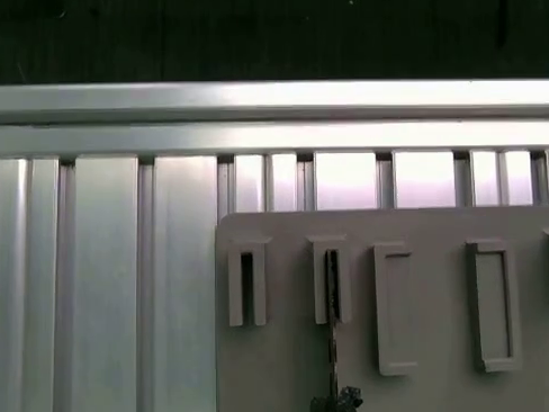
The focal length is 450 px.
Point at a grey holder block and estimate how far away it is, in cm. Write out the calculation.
Position in the image: (493, 297)
Opposite edges: (489, 240), (498, 371)
Size in pixels = √((498 - 489)² + (371 - 240)²) = 131 px
Actual size ≈ 5.8 cm
Distance = focal length · actual size / size in pixels = 450 · 5.8 / 131 = 19.9 cm
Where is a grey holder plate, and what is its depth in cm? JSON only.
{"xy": [470, 356], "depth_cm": 20.9}
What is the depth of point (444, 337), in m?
0.210
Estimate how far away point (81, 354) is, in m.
0.210
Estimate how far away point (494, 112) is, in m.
0.226
